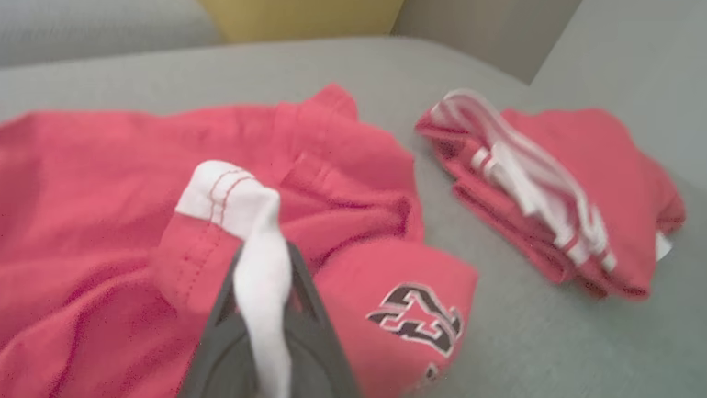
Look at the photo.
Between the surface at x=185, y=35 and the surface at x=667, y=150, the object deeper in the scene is the surface at x=667, y=150.
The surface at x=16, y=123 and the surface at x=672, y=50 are 37.5in apart.
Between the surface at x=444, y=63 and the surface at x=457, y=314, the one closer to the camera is the surface at x=457, y=314.
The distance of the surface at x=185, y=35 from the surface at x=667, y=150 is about 31.8in.
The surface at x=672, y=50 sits 32.5in from the camera.
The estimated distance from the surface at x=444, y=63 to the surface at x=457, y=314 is 18.2in.
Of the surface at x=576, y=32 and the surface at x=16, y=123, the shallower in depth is the surface at x=16, y=123.
